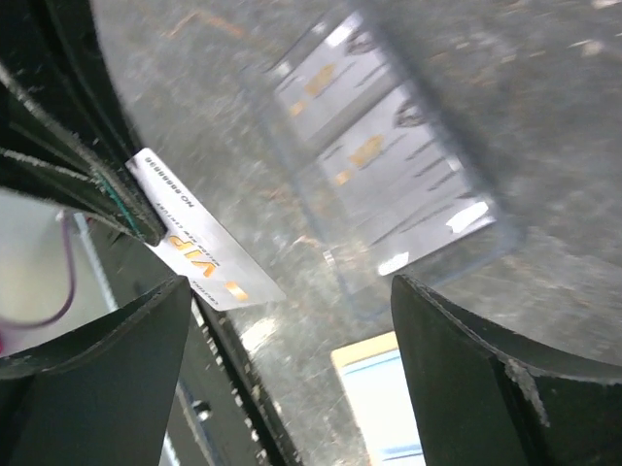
Prompt: the camera and point (x=441, y=216) more than 56 cm apart? Answer yes or no.
Response: No

Prompt: I need to know: is point (x=36, y=365) over 16 cm from the camera? Answer yes or no.
Response: No

Prompt: Could you estimate how far point (x=460, y=142) is from the camera? I need it in centimetres. Round it.
Response: 28

Prompt: Compute the depth of point (x=531, y=44) in camera coordinates. I need it in centimetres. Round it.
Response: 26

Prompt: depth of point (x=240, y=66)
I need it in centimetres. Round it.
Response: 39

Prompt: Now find how far point (x=531, y=44) is from point (x=87, y=271). I need it in centimetres. Round it.
Response: 52

Prompt: Point (x=87, y=271) — depth? I need it in centimetres. Round it.
Response: 52

